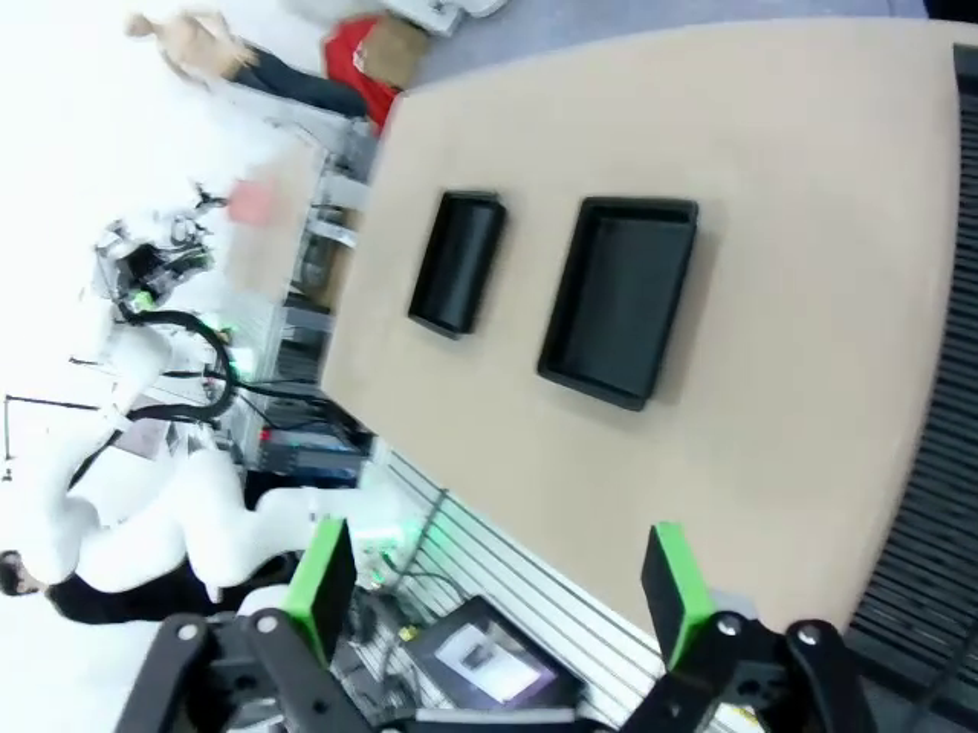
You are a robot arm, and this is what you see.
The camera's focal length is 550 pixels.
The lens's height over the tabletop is 423 mm.
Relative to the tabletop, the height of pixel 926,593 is 26 mm.
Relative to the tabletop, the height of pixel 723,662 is 329 mm.
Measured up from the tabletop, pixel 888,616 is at 25 mm.
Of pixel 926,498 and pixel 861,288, pixel 861,288 is lower.
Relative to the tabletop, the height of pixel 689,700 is 343 mm.
